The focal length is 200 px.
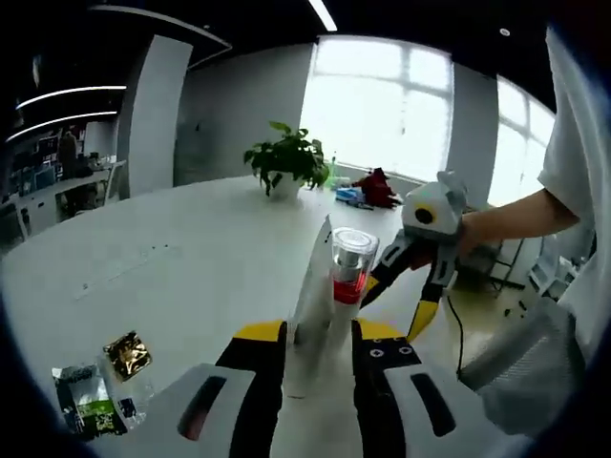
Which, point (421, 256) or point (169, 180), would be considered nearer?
point (421, 256)

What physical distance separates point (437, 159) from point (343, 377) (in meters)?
2.385

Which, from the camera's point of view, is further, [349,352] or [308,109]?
[308,109]

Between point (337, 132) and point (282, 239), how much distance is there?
2.045 meters

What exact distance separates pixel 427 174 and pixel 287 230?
2.057 metres

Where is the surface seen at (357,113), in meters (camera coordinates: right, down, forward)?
(0.545, -1.329, 2.008)

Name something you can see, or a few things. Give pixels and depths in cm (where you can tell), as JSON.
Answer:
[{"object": "bottle", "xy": [351, 262], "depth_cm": 14.3}, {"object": "tube", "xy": [313, 281]}, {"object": "potted plant", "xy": [286, 156], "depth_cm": 80.3}]

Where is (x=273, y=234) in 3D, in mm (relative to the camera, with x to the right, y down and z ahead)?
(-98, 15, 535)

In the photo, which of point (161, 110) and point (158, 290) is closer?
point (158, 290)

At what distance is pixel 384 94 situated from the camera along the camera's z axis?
72.15 inches

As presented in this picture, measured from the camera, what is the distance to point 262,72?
210.5cm

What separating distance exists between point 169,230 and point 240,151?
2.411 m

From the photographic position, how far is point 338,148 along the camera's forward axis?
7.260 feet

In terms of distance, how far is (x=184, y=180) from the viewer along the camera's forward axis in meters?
2.970

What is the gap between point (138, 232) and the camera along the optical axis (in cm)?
40.6

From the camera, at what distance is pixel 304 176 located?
842 millimetres

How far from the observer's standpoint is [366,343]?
3.27 inches

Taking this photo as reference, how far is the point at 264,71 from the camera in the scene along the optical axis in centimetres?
208.6
